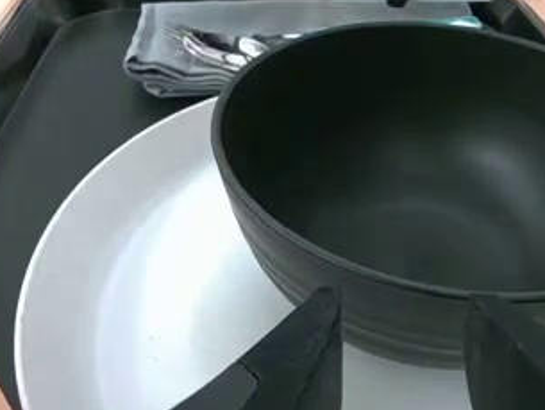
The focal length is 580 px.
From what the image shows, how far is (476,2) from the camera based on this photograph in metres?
0.436

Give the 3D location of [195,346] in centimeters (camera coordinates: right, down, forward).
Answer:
(-2.7, 5.2, 21.6)

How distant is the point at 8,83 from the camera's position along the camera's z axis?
1.197 feet

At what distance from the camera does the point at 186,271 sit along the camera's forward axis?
243 mm

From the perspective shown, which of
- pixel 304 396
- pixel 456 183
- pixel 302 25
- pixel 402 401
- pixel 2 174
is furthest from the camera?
pixel 302 25

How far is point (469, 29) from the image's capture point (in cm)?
22.3

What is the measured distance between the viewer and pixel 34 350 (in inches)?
7.57

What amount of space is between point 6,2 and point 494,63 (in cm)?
39.8

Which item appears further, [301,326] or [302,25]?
[302,25]

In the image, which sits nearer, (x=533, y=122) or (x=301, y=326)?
(x=301, y=326)

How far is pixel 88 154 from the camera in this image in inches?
12.76

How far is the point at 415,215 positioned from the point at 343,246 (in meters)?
0.037

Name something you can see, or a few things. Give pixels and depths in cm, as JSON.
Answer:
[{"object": "bowl", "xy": [454, 188], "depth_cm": 23.8}]

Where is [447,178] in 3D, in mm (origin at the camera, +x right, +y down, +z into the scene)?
(75, -11, 239)

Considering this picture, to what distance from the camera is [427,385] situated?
19.3 centimetres

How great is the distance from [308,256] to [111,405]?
10.0cm

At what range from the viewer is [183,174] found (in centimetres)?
27.8

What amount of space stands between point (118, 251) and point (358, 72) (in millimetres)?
120
